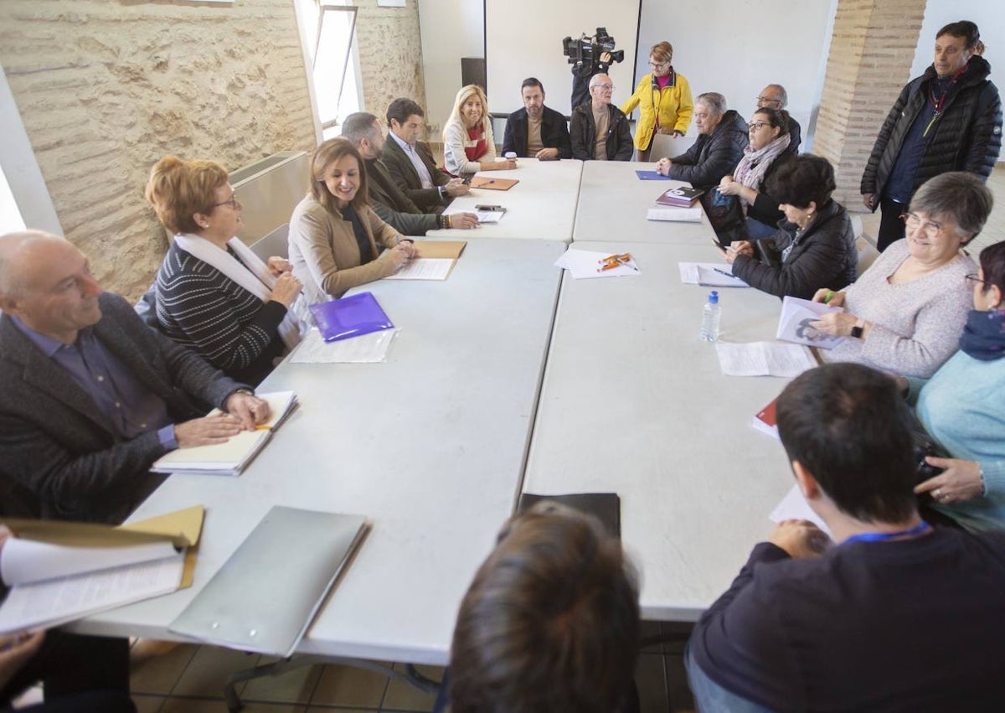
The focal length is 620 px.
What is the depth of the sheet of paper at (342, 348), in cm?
212.1
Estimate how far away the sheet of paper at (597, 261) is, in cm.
278.5
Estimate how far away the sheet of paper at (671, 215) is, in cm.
349.6
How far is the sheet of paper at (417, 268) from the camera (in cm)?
278.3
